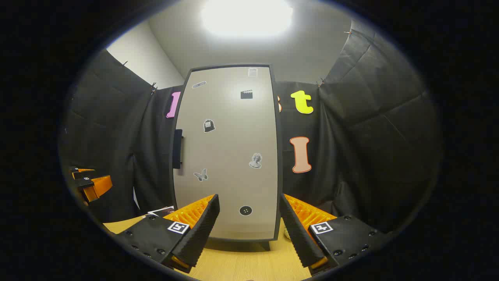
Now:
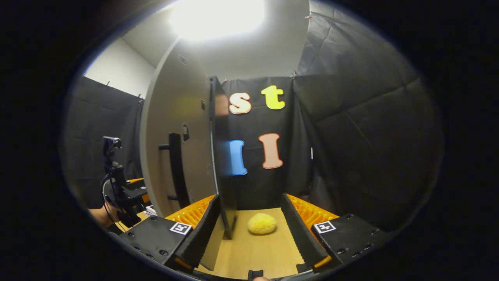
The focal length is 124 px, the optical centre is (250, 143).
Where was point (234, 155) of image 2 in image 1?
hidden
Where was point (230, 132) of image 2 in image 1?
hidden
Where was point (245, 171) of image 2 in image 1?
hidden
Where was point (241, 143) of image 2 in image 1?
hidden
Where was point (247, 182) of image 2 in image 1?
hidden
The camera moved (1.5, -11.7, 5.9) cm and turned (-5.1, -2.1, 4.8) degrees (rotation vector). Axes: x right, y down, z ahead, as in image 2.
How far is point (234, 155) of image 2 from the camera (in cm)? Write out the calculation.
In image 1: hidden, so can't triangulate
Depth ≈ 84.8 cm
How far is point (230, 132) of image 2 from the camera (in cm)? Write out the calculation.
In image 1: hidden, so can't triangulate
Depth ≈ 92.9 cm
